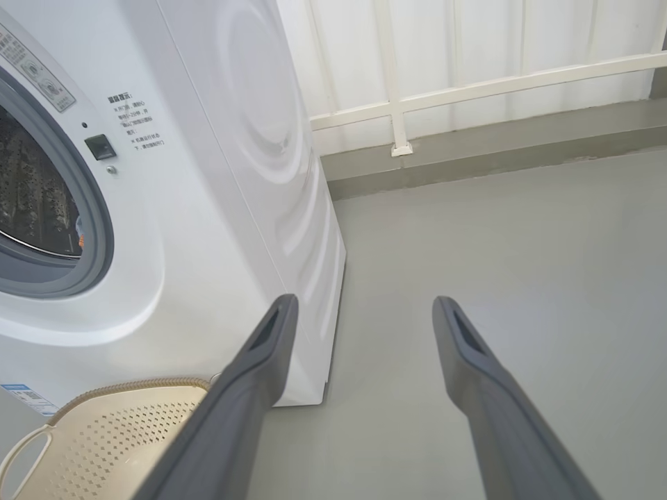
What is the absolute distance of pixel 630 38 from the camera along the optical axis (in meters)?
0.851

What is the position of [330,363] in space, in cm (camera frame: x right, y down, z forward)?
(-0.3, 19.5, 58.1)

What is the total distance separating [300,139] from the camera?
0.608m

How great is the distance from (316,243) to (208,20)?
36.6 centimetres

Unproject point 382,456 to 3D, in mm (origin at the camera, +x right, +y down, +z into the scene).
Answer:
(67, 278, 447)

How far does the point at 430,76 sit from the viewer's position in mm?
993

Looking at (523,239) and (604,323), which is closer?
(604,323)

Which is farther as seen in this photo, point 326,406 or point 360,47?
point 360,47

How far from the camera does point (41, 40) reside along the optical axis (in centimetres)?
26.8

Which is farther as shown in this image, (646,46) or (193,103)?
(646,46)

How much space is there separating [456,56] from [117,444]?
1172 mm

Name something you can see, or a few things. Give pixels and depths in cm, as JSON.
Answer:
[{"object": "white railing", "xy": [538, 80], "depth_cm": 93.8}]

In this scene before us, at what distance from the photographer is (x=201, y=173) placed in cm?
32.1

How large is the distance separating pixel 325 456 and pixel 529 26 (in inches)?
44.76

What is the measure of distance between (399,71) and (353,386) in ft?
2.941

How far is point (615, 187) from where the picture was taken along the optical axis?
2.451 ft

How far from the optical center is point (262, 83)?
18.33 inches

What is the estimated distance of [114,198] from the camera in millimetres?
368
